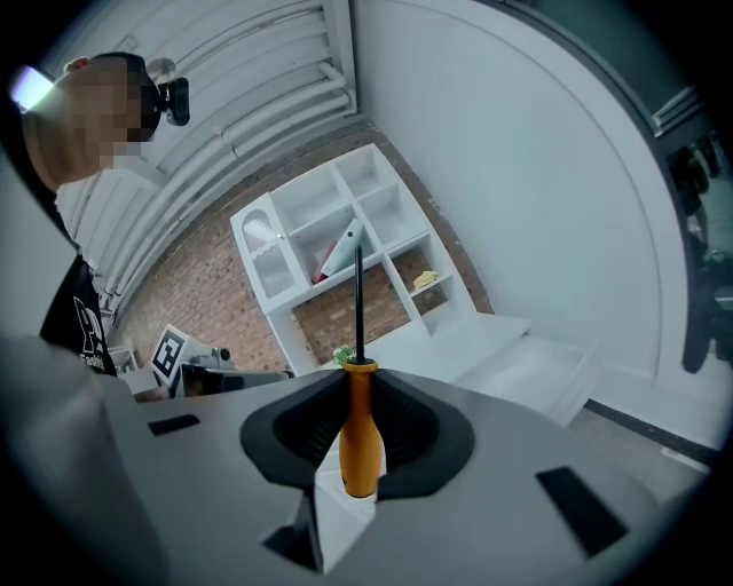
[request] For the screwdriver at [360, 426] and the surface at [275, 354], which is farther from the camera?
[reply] The surface at [275, 354]
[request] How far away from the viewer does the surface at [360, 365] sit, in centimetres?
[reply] 10.3 cm
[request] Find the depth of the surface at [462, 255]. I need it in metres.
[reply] 1.160 m
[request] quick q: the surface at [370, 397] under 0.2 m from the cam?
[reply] Yes
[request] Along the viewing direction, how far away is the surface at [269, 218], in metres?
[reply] 0.868 m
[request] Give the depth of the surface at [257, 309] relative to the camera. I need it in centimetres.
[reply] 117.9 cm
